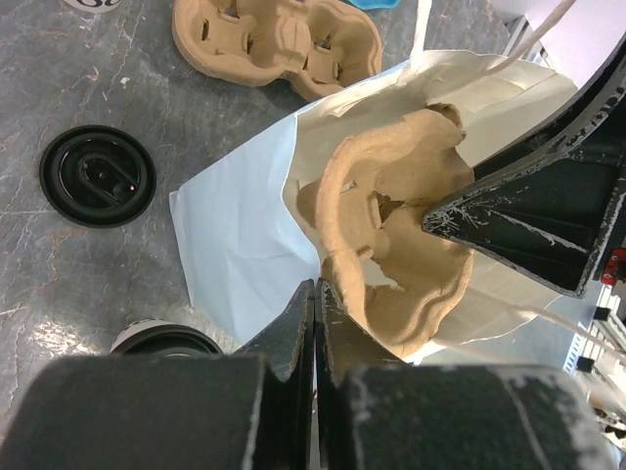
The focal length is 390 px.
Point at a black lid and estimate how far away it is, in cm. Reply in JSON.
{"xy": [96, 171], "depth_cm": 32.0}
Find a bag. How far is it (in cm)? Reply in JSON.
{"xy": [248, 247], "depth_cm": 18.3}
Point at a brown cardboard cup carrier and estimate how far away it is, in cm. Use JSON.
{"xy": [385, 173], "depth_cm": 18.8}
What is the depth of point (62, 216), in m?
0.322
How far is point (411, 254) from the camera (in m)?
0.209
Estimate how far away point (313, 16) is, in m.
0.389
